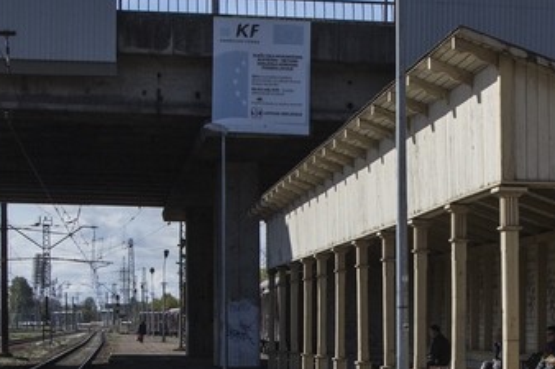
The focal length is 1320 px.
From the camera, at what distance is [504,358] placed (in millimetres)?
14763

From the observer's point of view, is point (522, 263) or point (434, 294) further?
point (434, 294)

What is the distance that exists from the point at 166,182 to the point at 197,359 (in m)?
7.48

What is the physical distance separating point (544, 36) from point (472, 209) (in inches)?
609

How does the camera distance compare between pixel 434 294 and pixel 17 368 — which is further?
pixel 17 368

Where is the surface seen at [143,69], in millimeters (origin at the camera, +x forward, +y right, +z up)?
(35505, -3529, 3047)

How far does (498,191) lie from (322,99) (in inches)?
856

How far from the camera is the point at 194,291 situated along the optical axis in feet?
194

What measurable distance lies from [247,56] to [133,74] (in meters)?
3.12

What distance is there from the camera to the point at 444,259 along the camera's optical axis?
2967 centimetres

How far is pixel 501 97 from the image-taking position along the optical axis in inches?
570

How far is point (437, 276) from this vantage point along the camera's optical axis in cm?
3058

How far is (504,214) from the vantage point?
1467 centimetres

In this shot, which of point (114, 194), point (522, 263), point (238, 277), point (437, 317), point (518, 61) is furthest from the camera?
point (114, 194)

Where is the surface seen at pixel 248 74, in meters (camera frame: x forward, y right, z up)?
(34.58, -0.74, 2.86)

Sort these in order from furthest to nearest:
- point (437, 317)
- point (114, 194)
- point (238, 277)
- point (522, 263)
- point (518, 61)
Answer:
point (114, 194)
point (238, 277)
point (437, 317)
point (522, 263)
point (518, 61)

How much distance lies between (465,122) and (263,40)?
62.5 feet

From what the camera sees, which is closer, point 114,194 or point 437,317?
point 437,317

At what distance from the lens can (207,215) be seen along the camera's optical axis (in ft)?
195

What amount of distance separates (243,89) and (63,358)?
29794mm

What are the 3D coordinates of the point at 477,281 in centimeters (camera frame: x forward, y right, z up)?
(2731, 417, -203)

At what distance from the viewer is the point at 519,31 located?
112 ft

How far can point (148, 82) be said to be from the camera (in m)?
35.5
